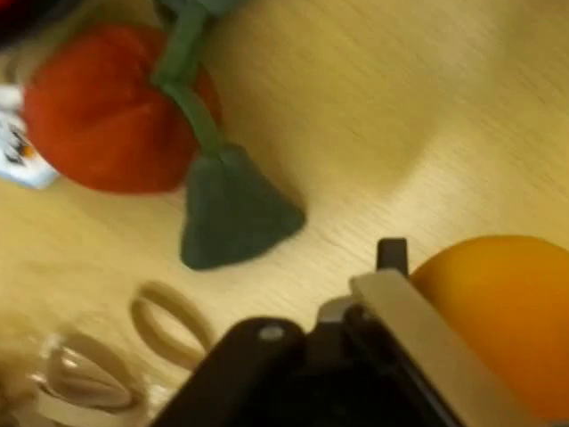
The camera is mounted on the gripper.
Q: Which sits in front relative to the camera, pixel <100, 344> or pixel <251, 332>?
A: pixel <251, 332>
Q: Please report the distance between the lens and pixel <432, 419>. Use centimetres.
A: approx. 8.8 cm
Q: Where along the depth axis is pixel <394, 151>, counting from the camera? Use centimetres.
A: approx. 34.7 cm
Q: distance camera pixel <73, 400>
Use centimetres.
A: approx. 37.9 cm
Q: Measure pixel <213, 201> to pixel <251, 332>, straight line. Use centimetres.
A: approx. 20.3 cm
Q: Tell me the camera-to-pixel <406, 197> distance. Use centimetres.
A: approx. 35.2 cm
